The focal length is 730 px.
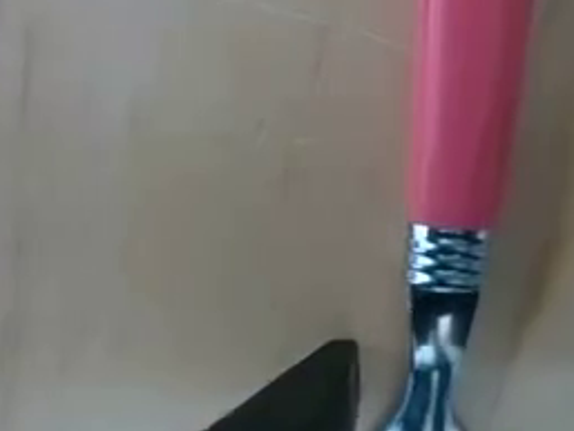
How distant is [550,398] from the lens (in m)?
0.104

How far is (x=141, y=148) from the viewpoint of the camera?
9.6 cm

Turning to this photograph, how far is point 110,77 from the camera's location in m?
0.094

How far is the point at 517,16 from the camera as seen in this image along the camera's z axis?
0.085 metres

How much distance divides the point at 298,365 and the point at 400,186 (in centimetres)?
2.7

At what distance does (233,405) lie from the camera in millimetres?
106

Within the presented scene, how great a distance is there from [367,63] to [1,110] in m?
0.045

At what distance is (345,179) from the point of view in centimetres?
9.7

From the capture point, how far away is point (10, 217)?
0.099 meters

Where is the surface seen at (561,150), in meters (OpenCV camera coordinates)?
(0.037, -0.009, 0.094)

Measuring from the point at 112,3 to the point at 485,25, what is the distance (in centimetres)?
4.4

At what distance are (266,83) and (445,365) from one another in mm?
45

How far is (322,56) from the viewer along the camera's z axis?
9.3 cm

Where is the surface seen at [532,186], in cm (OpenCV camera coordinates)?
(3.4, -0.4, 9.6)

